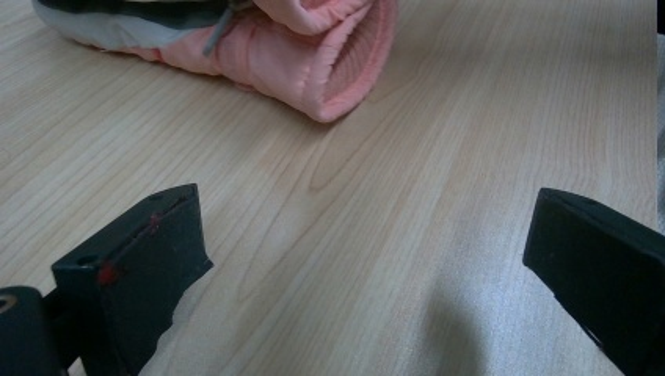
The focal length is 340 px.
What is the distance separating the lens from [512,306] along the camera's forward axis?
4.50 inches

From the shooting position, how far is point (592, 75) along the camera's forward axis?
182mm

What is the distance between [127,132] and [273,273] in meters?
0.101

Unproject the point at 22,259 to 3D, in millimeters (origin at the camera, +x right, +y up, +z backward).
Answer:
(-113, -26, -124)

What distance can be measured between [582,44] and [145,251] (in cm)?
24.5

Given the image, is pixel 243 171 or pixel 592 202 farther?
pixel 243 171

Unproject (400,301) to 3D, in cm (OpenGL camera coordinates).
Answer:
(2.3, -3.8, -11.5)

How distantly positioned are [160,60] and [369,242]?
0.148 meters

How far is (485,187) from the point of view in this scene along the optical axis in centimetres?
14.1

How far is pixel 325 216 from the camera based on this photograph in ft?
0.438

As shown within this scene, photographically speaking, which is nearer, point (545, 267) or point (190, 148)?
point (545, 267)

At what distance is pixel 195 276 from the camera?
8.6 centimetres

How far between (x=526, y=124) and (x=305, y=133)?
4.14 inches

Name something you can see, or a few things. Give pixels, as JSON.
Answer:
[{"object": "glove", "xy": [337, 63]}]

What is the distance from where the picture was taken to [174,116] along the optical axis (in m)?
0.164

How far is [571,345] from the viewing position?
0.108 meters

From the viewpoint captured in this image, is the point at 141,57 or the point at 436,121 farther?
the point at 141,57

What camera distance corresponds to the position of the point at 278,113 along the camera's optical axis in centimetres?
16.5
